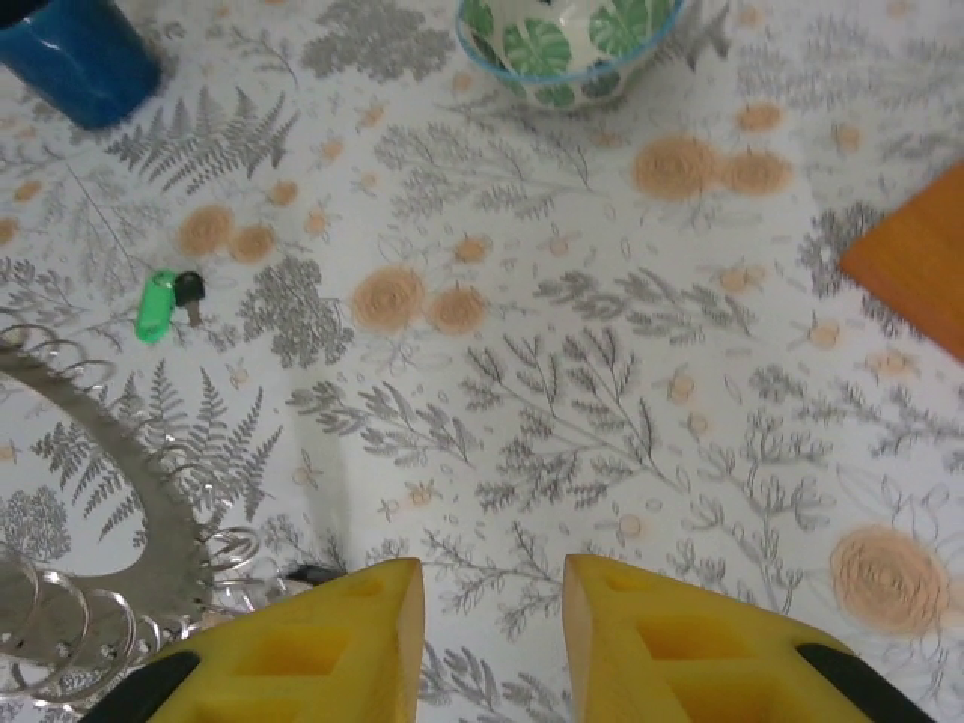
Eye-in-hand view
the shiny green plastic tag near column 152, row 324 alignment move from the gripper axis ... left: 8 in and down: 2 in
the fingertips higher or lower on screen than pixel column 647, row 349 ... lower
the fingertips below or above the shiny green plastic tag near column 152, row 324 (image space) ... below
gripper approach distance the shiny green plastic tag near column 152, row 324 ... 10 in
